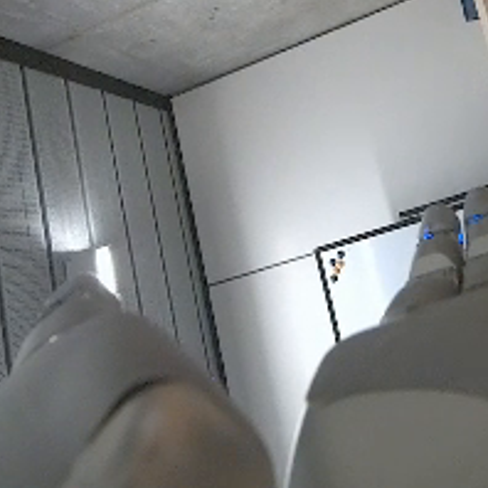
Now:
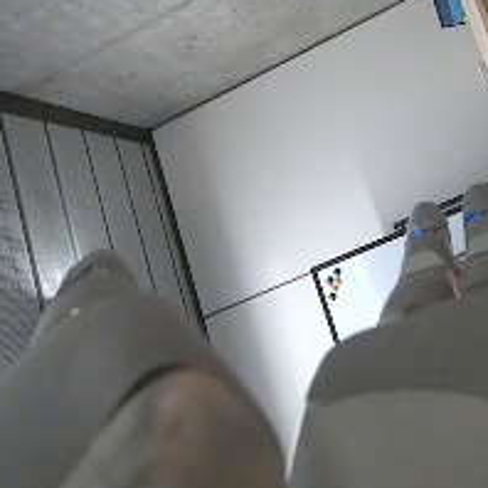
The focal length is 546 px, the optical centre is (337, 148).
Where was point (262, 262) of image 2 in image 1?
[269, 238]
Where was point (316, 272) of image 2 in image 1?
[320, 252]
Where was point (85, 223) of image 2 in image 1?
[98, 184]
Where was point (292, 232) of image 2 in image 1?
[301, 211]
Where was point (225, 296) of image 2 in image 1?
[230, 268]
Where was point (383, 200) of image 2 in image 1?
[394, 188]
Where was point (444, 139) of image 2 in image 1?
[460, 133]
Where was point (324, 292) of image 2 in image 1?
[326, 273]
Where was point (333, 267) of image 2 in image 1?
[337, 249]
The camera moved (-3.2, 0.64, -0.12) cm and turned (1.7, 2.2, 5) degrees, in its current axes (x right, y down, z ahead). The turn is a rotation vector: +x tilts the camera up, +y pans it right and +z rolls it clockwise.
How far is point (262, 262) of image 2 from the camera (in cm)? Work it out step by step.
Same point in image 1: (269, 238)
Lens distortion: small, but non-square pixels can throw off triangulation
Estimated depth ≈ 244.5 cm
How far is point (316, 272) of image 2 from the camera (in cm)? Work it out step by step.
Same point in image 1: (320, 252)
Lens distortion: small, but non-square pixels can throw off triangulation
Estimated depth ≈ 211.0 cm
